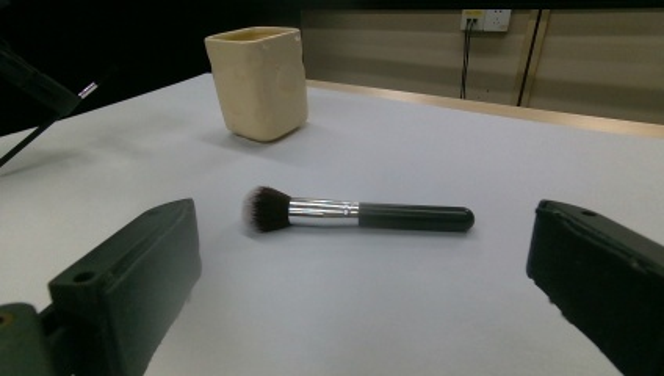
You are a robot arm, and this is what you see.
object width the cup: 9.5 cm
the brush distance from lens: 24.6 cm
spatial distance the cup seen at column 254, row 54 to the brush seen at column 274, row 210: 16.8 cm
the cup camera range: 32.5 cm
